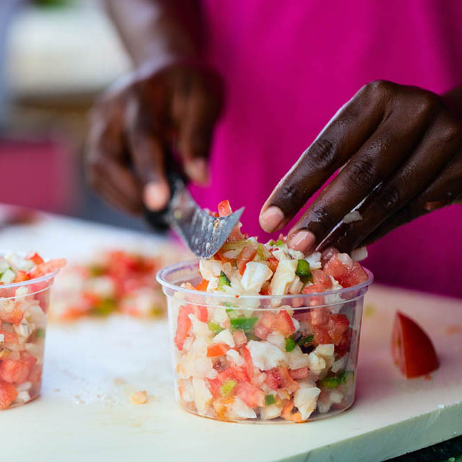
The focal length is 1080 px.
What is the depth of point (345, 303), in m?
0.584
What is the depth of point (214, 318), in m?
0.575
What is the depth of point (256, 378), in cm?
56.8
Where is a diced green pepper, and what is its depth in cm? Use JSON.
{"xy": [243, 323], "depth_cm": 56.7}
